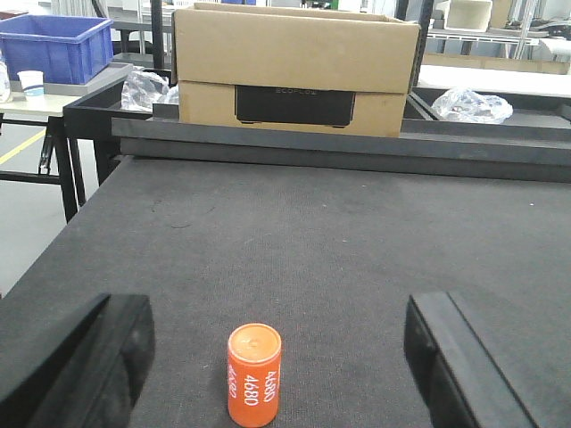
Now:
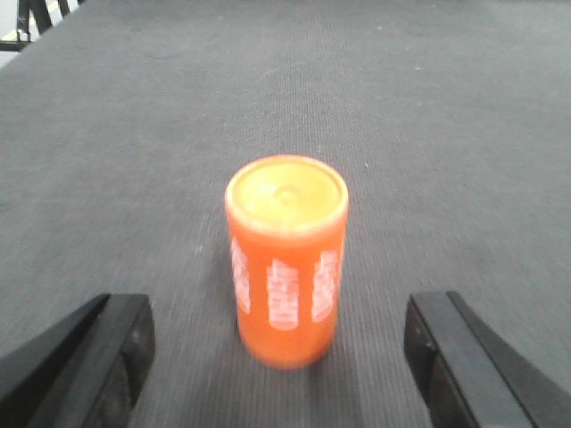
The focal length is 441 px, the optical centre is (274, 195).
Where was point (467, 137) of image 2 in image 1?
[366, 295]
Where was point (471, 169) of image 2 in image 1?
[365, 317]
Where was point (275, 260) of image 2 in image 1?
[248, 374]
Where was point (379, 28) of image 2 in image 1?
[323, 205]
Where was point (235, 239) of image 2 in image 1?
[231, 363]
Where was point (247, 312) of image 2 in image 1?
[234, 397]
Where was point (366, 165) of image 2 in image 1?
[303, 313]
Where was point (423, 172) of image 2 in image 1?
[336, 319]
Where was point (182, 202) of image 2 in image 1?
[195, 336]
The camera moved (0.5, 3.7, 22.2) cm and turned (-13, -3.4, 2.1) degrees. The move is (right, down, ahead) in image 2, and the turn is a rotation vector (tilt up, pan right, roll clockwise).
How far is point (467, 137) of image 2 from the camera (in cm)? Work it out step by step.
Match in image 1: (366, 295)
Lens distortion: small
Corrected for the turn = (366, 295) rotated by (13, 3.4, -2.1) degrees = (393, 190)
Disparity in x = 393 - 467 = -74 px
Pixels from centre = 393 - 274 = 119 px
Depth = (focal length * move right - pixels from centre * move ahead) / disparity = (441 * 0.5 - 119 * 22.2) / (-74) = (220.5 - 2641.8) / (-74) = -2421.3 / (-74) = 32.7 cm
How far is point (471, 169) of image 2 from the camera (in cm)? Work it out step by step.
Match in image 1: (365, 317)
Lens distortion: small
Corrected for the turn = (365, 317) rotated by (13, 3.4, -2.1) degrees = (392, 211)
Disparity in x = 392 - 471 = -79 px
Pixels from centre = 392 - 274 = 118 px
Depth = (focal length * move right - pixels from centre * move ahead) / disparity = (441 * 0.5 - 118 * 22.2) / (-79) = (220.5 - 2619.6) / (-79) = -2399.1 / (-79) = 30.4 cm
